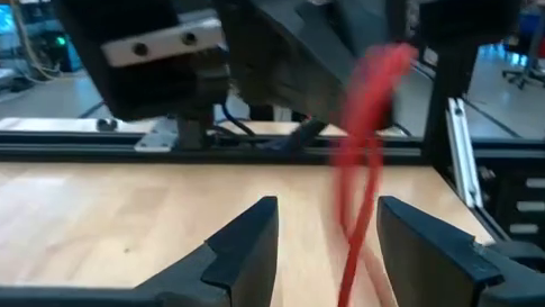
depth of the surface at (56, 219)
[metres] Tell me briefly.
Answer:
The surface at (56, 219) appears at a camera distance of 0.42 metres.
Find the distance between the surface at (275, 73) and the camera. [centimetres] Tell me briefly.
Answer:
Along the camera's viewing axis, the surface at (275, 73) is 15 centimetres out.
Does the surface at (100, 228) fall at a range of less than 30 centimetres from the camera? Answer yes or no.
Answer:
no
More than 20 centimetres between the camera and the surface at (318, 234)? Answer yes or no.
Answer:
yes
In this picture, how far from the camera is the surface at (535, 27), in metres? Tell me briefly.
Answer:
The estimated depth of the surface at (535, 27) from the camera is 3.60 metres.
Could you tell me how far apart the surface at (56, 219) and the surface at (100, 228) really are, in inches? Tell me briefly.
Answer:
The distance of the surface at (56, 219) from the surface at (100, 228) is about 2 inches.
